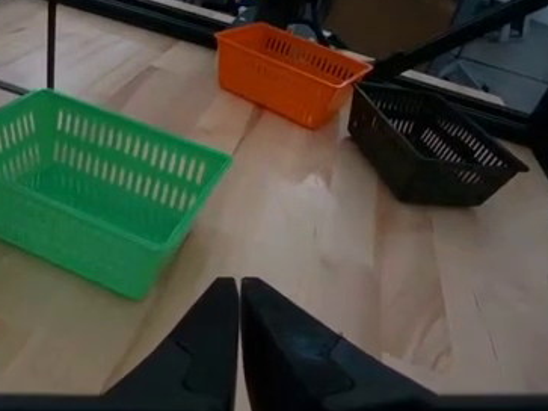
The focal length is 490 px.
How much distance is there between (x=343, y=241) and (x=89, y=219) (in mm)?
217

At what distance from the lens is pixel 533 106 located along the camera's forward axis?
0.688 meters

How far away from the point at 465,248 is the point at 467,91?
0.423m

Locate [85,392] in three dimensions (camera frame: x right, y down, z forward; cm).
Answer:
(-9.4, 9.3, 23.0)

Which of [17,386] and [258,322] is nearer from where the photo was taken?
[258,322]

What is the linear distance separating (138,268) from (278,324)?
0.189 m

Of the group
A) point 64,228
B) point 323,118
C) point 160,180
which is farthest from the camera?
point 323,118

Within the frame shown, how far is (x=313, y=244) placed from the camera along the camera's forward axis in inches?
15.11

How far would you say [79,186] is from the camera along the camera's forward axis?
0.356 m

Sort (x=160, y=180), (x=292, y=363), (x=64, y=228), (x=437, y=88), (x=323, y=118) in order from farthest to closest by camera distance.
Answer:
1. (x=437, y=88)
2. (x=323, y=118)
3. (x=160, y=180)
4. (x=64, y=228)
5. (x=292, y=363)

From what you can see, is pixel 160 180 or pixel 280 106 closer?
pixel 160 180

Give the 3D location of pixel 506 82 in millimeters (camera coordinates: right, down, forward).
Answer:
(1378, -738, 3195)

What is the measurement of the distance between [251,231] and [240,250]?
0.025 m

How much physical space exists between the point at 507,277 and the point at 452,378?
0.144 metres

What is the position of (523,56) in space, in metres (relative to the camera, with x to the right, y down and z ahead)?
(1.627, -0.983, 3.541)

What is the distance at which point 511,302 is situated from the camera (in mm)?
396

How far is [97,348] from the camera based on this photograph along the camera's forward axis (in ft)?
0.824

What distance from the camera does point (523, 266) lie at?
44.4cm

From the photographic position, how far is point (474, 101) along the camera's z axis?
2.379ft

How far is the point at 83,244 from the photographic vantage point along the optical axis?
0.844 feet

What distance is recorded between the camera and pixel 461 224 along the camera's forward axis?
0.476m

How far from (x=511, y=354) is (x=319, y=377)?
33.1cm
